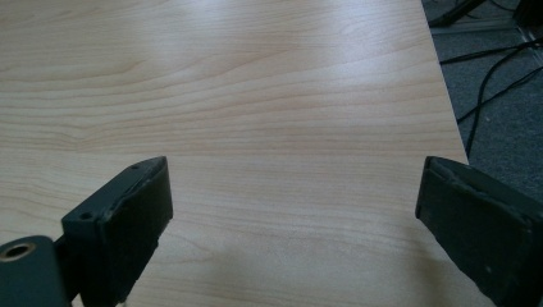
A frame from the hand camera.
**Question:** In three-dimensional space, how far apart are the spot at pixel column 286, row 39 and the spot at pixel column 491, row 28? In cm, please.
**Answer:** About 124.0 cm apart.

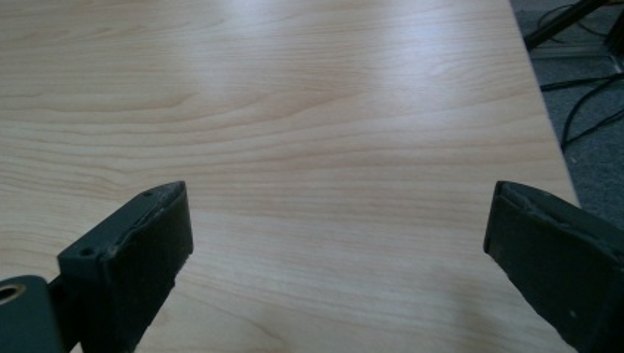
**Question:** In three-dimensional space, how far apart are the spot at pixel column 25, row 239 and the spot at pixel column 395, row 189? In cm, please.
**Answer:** About 18.0 cm apart.

